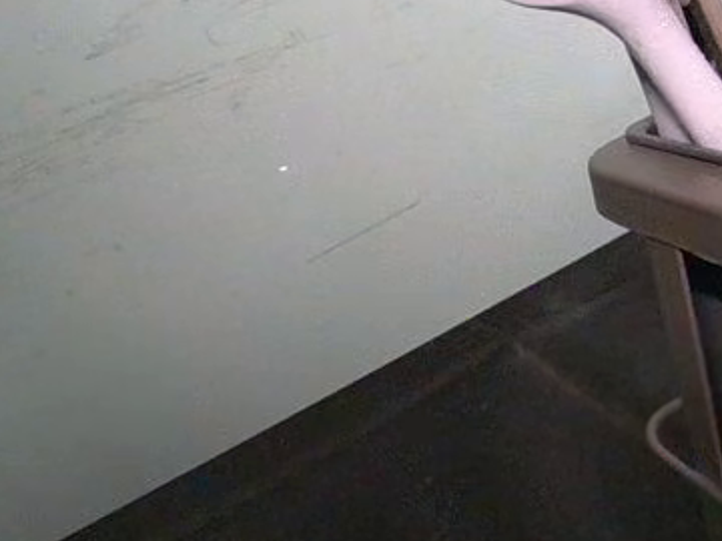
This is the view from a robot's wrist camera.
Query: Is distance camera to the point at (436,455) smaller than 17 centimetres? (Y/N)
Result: N
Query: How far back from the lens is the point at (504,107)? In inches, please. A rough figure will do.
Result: About 31 inches.
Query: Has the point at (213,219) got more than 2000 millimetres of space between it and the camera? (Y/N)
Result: N
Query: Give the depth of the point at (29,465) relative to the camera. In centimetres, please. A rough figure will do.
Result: The depth is 70 centimetres.
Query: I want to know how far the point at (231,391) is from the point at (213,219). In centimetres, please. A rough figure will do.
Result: They're about 17 centimetres apart.
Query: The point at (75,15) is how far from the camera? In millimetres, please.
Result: That's 610 millimetres.
